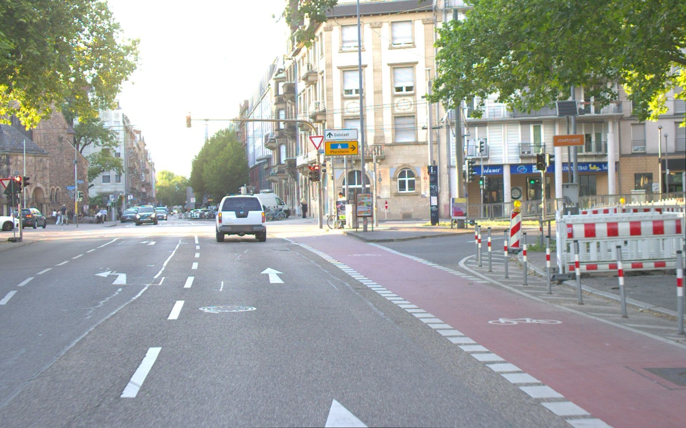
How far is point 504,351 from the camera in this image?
12083 millimetres

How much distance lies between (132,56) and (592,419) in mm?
52518

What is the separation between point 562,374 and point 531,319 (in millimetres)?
4891

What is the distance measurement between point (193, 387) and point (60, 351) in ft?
8.63

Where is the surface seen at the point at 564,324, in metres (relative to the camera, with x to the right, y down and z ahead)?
(2.70, 1.37, 14.75)

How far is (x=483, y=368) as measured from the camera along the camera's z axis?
10.9m

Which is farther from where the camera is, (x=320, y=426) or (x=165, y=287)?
(x=165, y=287)

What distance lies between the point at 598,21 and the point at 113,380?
16.2 metres

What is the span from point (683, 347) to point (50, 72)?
44.8m

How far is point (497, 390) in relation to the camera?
9660mm

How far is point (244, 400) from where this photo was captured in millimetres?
9252

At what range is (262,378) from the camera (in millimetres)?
10284

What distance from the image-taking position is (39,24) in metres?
45.7

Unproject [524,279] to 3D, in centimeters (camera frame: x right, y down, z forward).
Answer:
(340, 130, 2268)

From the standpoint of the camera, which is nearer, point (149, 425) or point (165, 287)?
point (149, 425)

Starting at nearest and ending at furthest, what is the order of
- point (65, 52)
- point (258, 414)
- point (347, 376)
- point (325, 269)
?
point (258, 414), point (347, 376), point (325, 269), point (65, 52)

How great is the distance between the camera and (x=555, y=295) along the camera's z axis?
750 inches

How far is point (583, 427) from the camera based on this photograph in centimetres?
811

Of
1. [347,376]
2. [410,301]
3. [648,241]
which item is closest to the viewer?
[347,376]

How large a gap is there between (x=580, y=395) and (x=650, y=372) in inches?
55.9

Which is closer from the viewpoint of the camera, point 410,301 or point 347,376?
point 347,376

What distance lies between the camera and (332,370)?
10.8m

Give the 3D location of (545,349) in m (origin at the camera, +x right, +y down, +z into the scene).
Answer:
(2.05, 1.39, 12.25)
